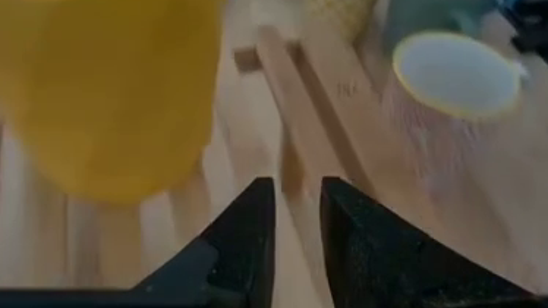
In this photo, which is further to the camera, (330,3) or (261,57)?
(330,3)

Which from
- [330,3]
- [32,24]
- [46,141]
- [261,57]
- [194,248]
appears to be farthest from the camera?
[330,3]

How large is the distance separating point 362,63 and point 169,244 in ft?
1.21

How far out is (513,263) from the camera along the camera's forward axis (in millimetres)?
363

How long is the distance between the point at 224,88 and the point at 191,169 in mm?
50

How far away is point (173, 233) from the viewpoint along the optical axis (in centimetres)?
17.2

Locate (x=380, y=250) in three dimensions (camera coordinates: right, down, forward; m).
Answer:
(0.016, 0.014, 0.072)

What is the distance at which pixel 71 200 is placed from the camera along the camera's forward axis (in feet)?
0.59

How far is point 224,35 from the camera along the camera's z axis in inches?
9.67

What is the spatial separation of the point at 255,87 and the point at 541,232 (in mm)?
285

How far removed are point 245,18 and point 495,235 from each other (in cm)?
33.4

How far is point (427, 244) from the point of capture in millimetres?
74

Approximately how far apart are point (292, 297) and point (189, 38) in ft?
0.29

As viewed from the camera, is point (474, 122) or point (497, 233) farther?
point (497, 233)

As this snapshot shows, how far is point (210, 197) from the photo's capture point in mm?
183

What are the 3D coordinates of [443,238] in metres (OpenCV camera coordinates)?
(0.063, 0.031, 0.180)

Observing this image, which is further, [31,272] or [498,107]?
[498,107]

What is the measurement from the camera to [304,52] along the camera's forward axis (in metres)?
0.24

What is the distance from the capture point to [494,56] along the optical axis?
35.1cm

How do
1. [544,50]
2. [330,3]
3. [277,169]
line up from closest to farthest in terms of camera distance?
[277,169] < [330,3] < [544,50]

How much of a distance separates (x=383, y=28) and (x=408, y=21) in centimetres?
8.0

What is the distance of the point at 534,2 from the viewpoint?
740 millimetres

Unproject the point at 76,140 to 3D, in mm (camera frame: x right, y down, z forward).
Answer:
(-61, -4, 145)
